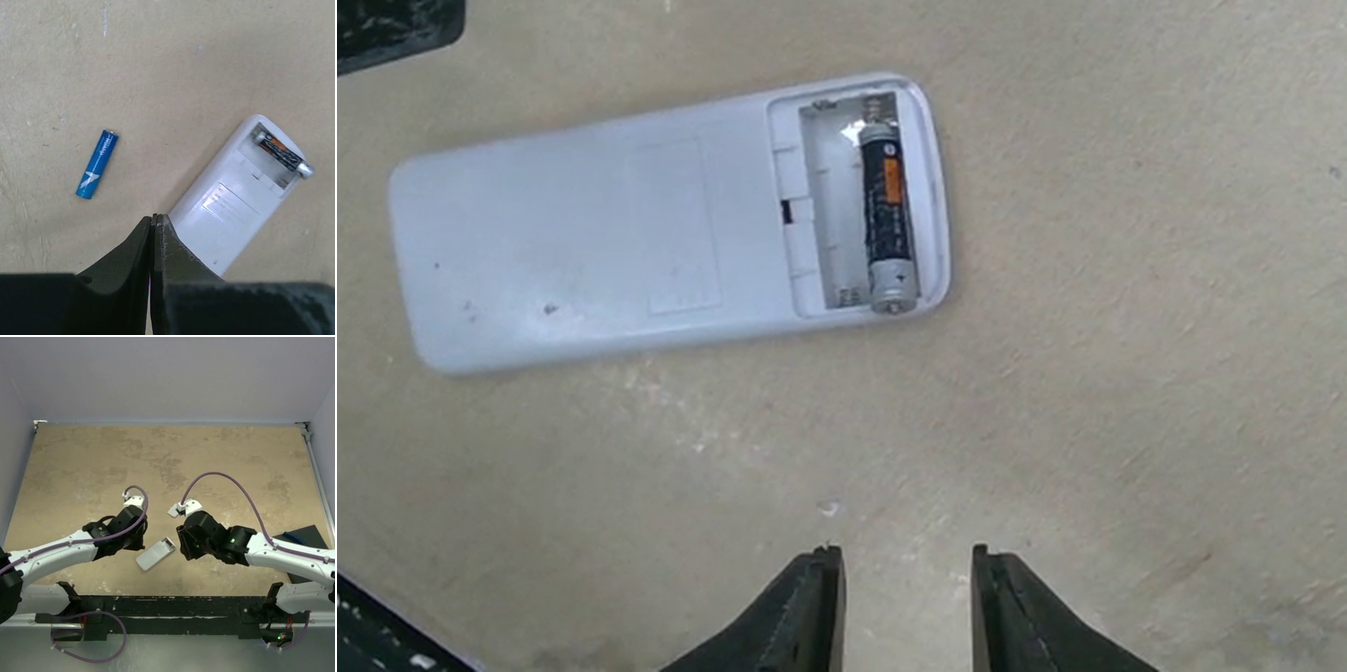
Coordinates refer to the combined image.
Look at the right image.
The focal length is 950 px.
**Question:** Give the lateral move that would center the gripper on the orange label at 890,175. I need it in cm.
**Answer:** About 0.4 cm to the left, I think.

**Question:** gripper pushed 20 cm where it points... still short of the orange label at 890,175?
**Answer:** No

